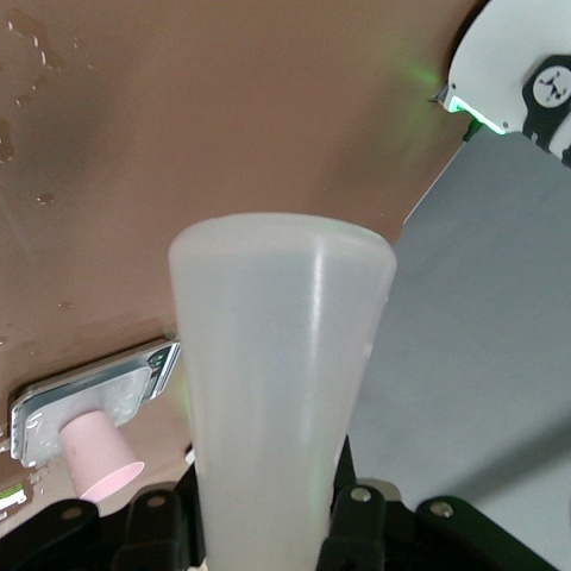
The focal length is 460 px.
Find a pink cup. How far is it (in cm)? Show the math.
Position in the image: (102, 463)
Edges: (70, 423), (118, 489)
Size in the image = √((118 − 70)² + (489 − 423)²) = 82 px
Real size ≈ 9.4 cm
Depth = focal length × real size / size in the image = 460 × 9.4 / 82 = 52.7 cm
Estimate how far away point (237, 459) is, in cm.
13.3
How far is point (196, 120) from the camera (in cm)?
36.4
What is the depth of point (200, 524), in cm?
12.3
